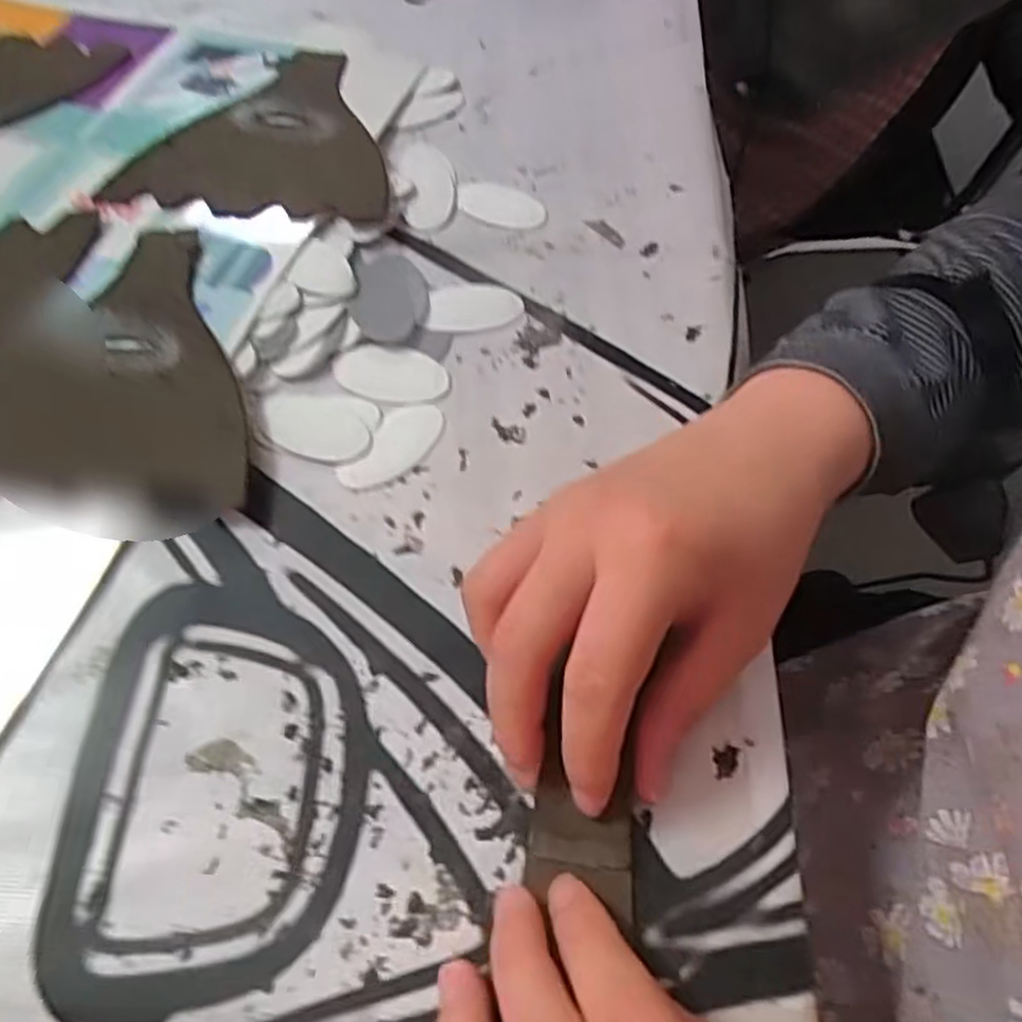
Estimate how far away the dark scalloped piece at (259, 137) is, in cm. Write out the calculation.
Endpoints: (92, 197), (387, 214)
Real size: about 15.4 cm
Apparent size = sqrt((387 - 92)^2 + (214 - 197)^2) = 295 px
Focal length: about 790 px
Depth = focal length * real size / apparent size = 790 * 15.4 / 295 = 41.2 cm
